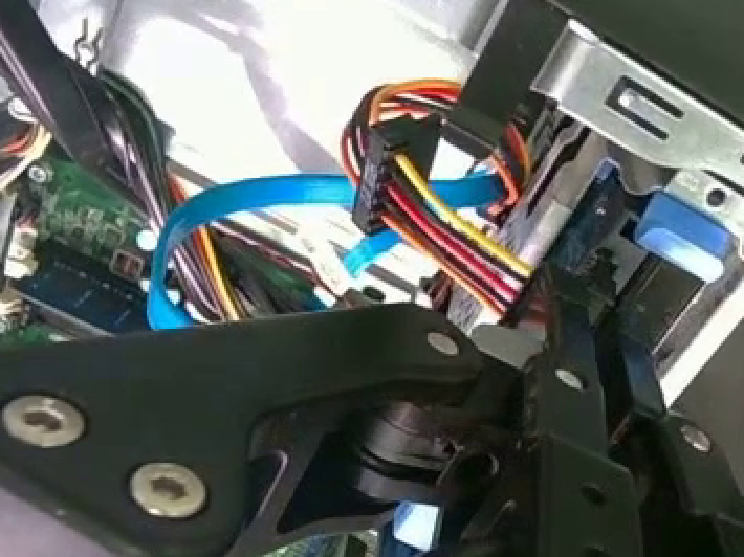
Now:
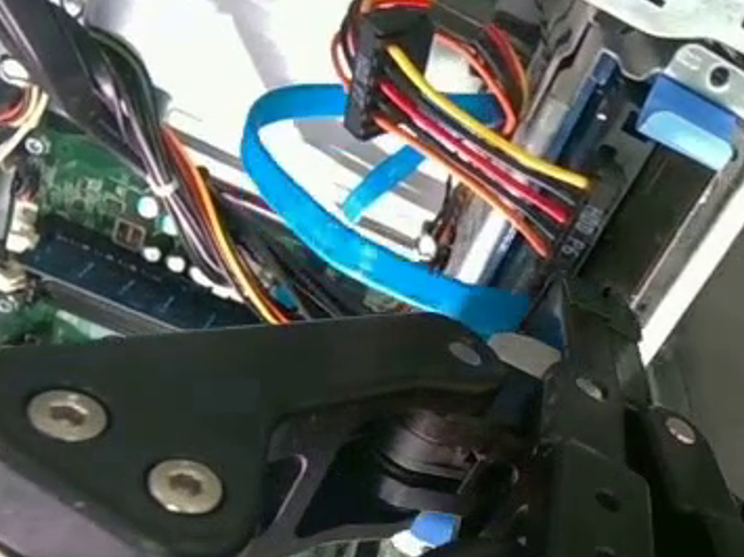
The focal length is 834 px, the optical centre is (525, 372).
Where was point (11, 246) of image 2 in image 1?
[9, 272]
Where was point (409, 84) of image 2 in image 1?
[414, 191]
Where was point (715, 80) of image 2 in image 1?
[711, 201]
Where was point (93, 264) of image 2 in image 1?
[89, 294]
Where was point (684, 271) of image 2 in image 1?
[672, 368]
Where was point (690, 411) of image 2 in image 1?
hidden
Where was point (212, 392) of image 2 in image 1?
on the gripper
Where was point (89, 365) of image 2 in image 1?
on the gripper
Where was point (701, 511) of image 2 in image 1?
on the gripper
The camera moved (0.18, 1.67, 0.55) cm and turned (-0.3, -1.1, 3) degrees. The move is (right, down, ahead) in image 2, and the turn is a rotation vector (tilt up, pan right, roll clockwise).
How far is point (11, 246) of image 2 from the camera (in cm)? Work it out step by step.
Match in image 1: (9, 272)
Lens distortion: small
Without the rotation = (9, 272) rotated by (0.3, 1.1, -3) degrees = (26, 295)
Disparity in y = 295 - 246 = 49 px
Pixels from centre = 295 - 372 = -77 px
Depth = (focal length × move down - pixels from centre × move ahead) / disparity = (834 × 1.67 - (-77) × 0.55) / 49 = (1392.78 - (-42.35)) / 49 = 1435.13 / 49 = 29.3 cm
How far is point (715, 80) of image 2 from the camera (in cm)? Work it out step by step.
Match in image 1: (711, 201)
Lens distortion: small
Without the rotation = (711, 201) rotated by (0.3, 1.1, -3) degrees = (719, 186)
Disparity in y = 186 - 80 = 106 px
Pixels from centre = 186 - 372 = -186 px
Depth = (focal length × move down - pixels from centre × move ahead) / disparity = (834 × 1.67 - (-186) × 0.55) / 106 = (1392.78 - (-102.3)) / 106 = 1495.08 / 106 = 14.1 cm
